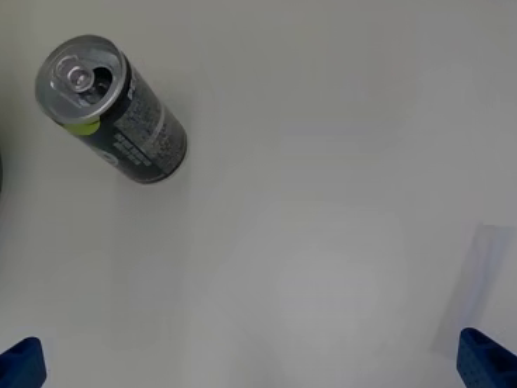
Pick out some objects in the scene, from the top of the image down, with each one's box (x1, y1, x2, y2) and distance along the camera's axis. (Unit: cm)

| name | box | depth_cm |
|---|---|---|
| black soda can | [35, 35, 187, 184] | 29.0 |
| clear tape strip | [431, 224, 516, 360] | 32.3 |

